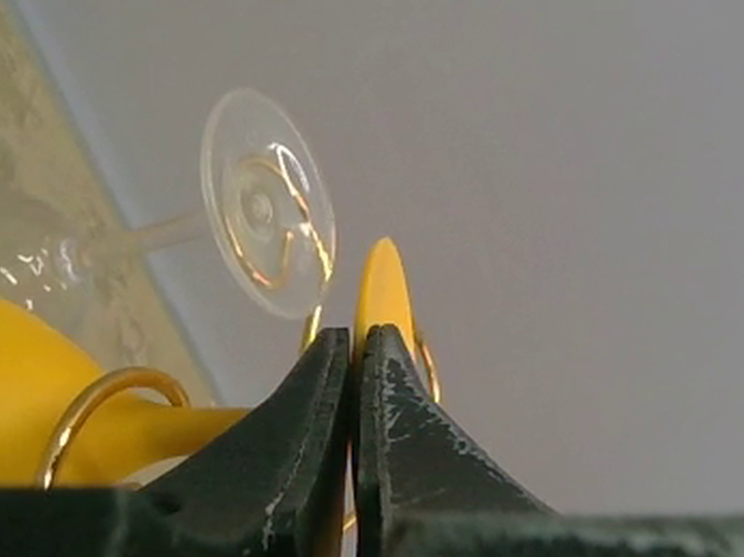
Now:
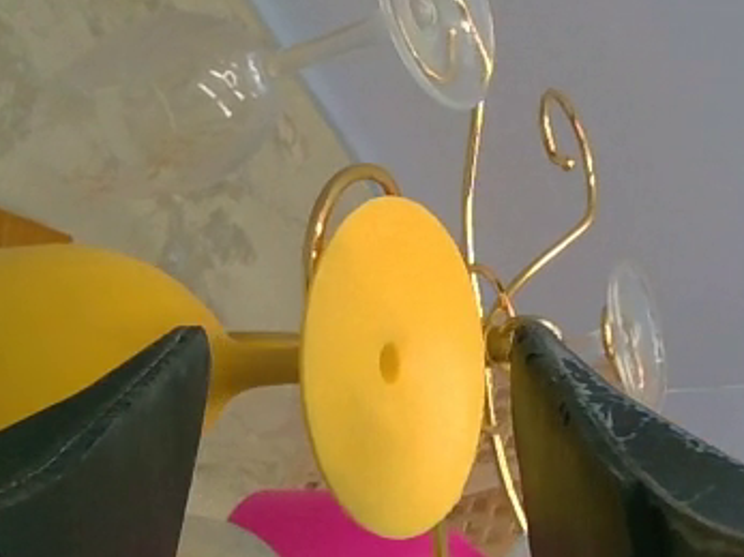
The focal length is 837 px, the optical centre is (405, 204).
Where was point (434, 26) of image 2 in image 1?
[268, 226]
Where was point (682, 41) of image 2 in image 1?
[545, 279]
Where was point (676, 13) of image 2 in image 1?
[539, 251]
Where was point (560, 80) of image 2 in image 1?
[424, 307]
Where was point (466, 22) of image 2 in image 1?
[305, 225]
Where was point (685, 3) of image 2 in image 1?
[547, 242]
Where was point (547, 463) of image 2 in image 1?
on the gripper
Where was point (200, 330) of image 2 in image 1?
on the gripper
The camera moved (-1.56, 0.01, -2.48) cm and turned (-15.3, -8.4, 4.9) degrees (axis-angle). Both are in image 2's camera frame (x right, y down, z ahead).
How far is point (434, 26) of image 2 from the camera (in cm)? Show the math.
Same point in image 1: (268, 226)
Lens distortion: small
With the camera's turn undone = (268, 226) rotated by (15.3, 8.4, -4.9) degrees = (383, 6)
Shift in x = 383 - 434 = -51 px
Pixels from centre = 383 - 405 = -22 px
Depth = (focal length · move right - pixels from centre · move ahead) / shift = (837 · (-1.56) - (-22) · (-2.48)) / (-51) = (-1305.72 - 54.56) / (-51) = -1360.28 / (-51) = 26.7 cm
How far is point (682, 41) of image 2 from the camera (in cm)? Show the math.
Same point in image 1: (545, 279)
Lens distortion: small
With the camera's turn undone = (545, 279) rotated by (15.3, 8.4, -4.9) degrees = (675, 34)
Shift in x = 675 - 682 = -7 px, too small to triangulate
Estimated depth ≈ 70.1 cm
